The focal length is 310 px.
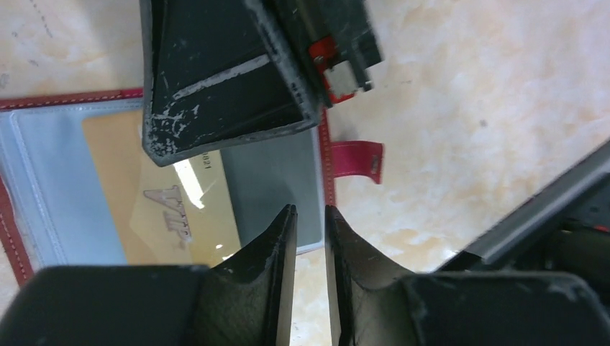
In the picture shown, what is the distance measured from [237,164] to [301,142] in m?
0.037

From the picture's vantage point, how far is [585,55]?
265 mm

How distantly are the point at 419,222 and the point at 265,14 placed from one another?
0.189 metres

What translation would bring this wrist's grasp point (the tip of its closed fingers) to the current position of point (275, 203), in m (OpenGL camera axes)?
(-0.019, 0.002, -0.025)

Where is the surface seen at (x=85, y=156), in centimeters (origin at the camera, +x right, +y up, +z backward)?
(-10.0, 0.7, -13.7)

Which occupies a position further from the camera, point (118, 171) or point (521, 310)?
point (118, 171)

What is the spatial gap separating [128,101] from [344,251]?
0.382 ft

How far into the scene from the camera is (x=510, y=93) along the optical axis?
239mm

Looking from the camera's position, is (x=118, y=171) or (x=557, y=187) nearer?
(x=118, y=171)

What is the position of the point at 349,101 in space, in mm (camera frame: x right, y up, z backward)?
(24, 43, -188)

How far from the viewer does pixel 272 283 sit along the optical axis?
66 mm

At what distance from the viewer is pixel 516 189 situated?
0.260 meters

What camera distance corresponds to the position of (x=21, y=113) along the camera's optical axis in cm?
12.6

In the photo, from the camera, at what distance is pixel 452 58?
212 mm

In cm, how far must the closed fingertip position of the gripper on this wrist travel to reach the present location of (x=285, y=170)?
3.3

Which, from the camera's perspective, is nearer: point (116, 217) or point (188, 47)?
point (188, 47)

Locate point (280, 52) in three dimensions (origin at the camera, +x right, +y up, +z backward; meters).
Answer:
(-0.008, 0.032, -0.083)

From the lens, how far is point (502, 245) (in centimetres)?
25.8

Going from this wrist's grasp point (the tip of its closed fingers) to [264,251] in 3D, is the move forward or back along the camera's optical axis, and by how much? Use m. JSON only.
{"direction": "back", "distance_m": 0.059}

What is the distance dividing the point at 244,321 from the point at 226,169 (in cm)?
11.7

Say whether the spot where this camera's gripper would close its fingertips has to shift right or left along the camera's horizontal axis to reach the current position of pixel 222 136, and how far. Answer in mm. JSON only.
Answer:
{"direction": "left", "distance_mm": 33}

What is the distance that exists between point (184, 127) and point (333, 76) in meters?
0.067

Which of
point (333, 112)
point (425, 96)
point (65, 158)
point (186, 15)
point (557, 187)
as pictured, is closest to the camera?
point (186, 15)

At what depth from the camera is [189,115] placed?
117 mm

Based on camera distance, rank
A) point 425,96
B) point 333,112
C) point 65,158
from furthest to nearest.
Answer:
point 425,96
point 333,112
point 65,158

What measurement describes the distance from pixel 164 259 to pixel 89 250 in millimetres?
33

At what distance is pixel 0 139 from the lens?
0.409ft
